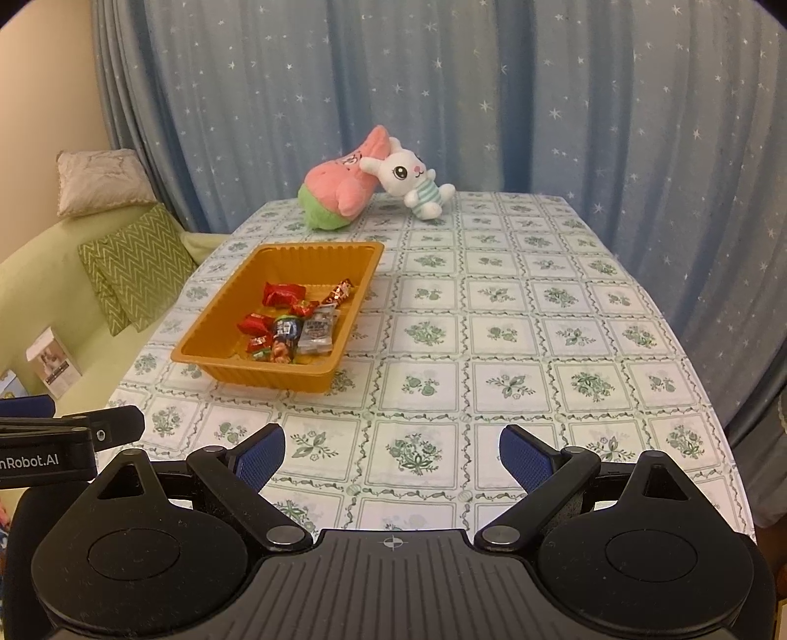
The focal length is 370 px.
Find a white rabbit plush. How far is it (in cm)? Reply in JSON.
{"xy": [403, 174], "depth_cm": 65.2}
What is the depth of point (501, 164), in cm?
79.2
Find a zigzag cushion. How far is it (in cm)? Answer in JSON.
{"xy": [143, 261], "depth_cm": 107.7}
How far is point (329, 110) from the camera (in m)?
0.909
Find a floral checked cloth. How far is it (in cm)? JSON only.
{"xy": [498, 314], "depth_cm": 47.9}
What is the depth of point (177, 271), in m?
1.195
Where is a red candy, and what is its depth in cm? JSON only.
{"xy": [277, 294], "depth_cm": 50.6}
